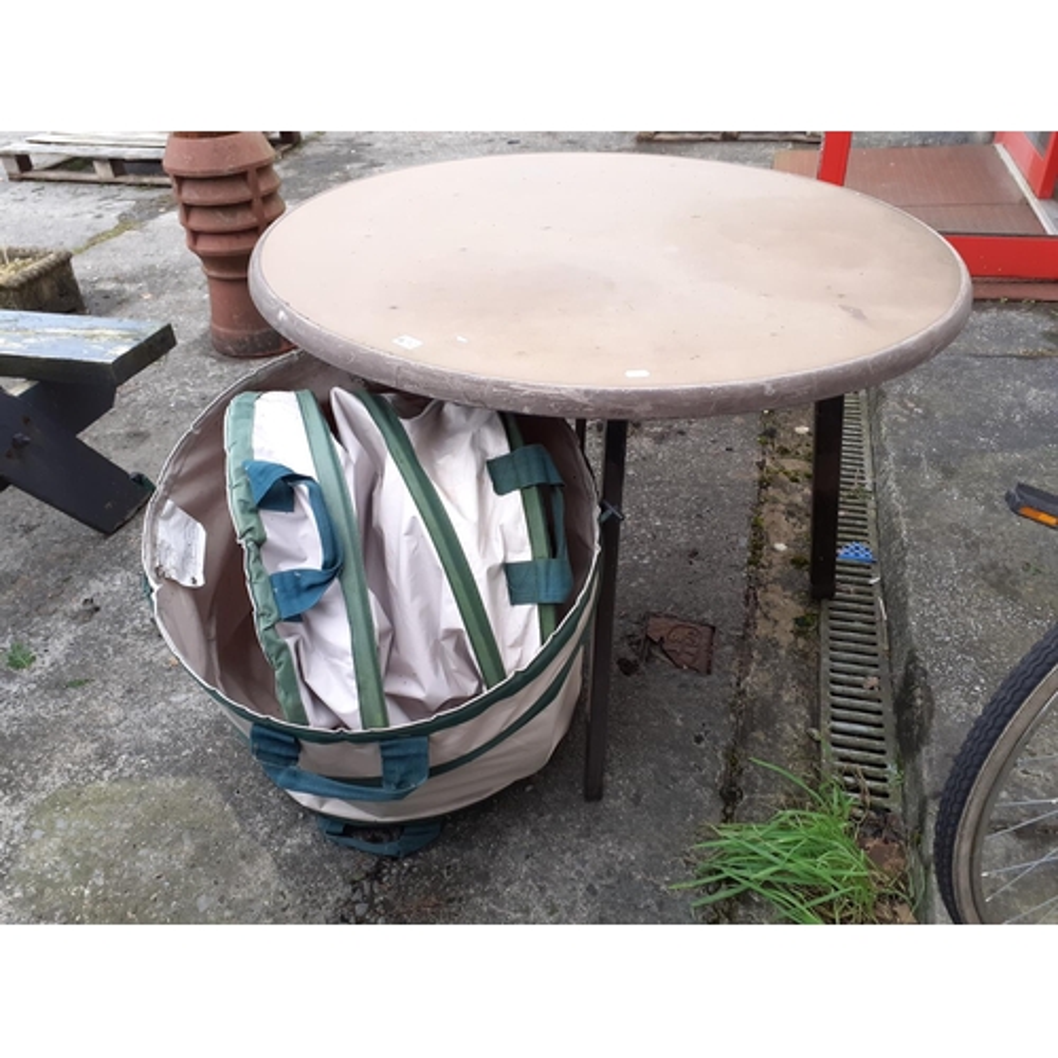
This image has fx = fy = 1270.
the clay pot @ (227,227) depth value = 295 centimetres
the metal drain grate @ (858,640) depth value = 223 centimetres
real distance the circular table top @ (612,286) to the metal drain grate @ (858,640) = 84 centimetres
